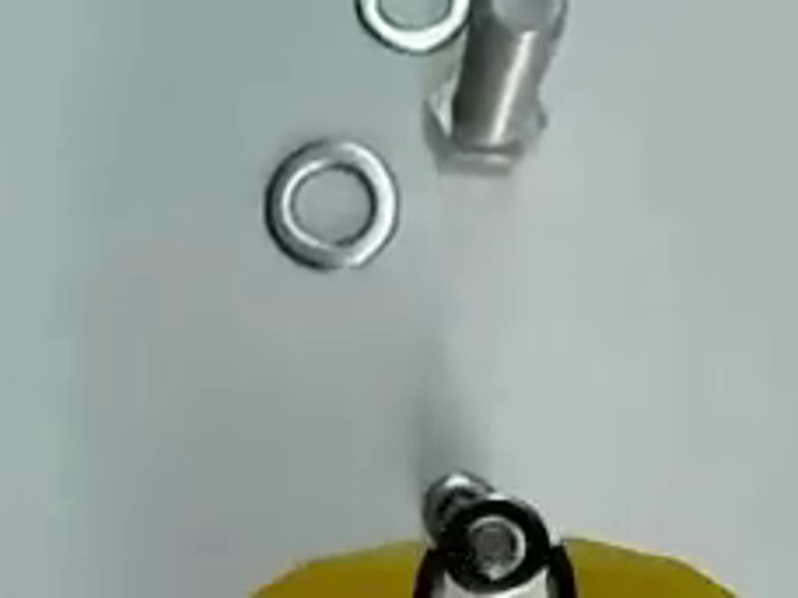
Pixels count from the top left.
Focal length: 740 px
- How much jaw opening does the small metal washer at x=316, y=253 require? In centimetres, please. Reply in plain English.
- A grasp on the small metal washer at x=316, y=253 requires a jaw opening of about 3.5 cm.
